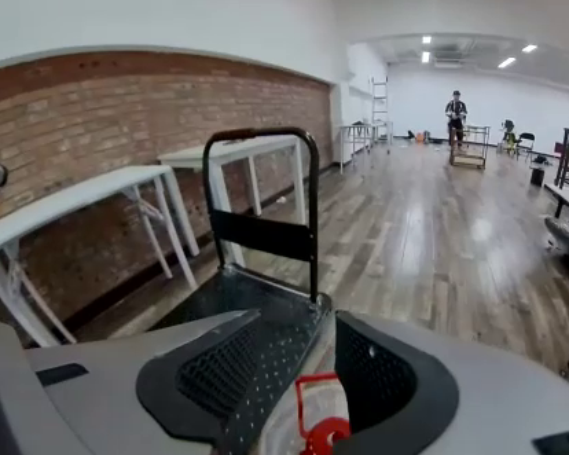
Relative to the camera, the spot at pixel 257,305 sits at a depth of 32.7 inches.
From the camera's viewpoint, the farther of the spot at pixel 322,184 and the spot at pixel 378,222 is the spot at pixel 322,184.
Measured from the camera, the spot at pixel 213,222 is 34.8 inches away.
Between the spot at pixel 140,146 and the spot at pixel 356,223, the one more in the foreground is the spot at pixel 140,146.
